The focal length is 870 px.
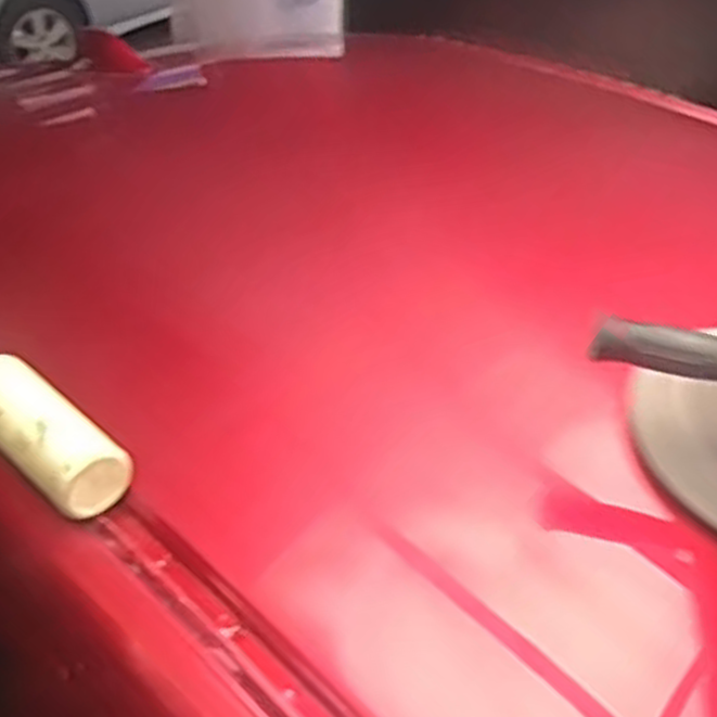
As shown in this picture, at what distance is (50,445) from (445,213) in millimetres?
856

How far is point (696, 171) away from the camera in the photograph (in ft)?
3.917

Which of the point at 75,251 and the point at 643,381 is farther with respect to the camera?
the point at 75,251

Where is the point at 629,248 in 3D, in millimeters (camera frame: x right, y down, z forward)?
(391, -158, 1235)

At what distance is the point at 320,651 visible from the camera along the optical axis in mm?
542

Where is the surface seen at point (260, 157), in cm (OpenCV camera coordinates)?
(-14.8, -30.7, 132.1)

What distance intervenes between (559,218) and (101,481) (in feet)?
2.927

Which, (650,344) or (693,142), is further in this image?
(693,142)

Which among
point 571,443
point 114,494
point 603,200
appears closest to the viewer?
point 114,494

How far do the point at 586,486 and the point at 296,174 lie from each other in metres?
0.791

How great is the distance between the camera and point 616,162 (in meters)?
1.275

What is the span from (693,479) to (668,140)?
739 mm

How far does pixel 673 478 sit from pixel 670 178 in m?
0.700

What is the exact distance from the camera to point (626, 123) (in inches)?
49.59

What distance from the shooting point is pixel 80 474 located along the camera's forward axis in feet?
1.922

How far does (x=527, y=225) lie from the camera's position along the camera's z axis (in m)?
1.298

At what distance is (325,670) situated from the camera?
0.536 m

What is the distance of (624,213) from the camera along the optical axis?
1270 mm

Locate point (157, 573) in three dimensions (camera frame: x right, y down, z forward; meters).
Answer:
(-0.134, 0.144, 0.587)

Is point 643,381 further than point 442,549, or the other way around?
point 643,381

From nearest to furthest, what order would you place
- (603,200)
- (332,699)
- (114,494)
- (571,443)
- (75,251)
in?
(332,699), (114,494), (571,443), (75,251), (603,200)

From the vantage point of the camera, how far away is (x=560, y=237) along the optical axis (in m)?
1.274

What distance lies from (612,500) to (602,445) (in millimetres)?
45
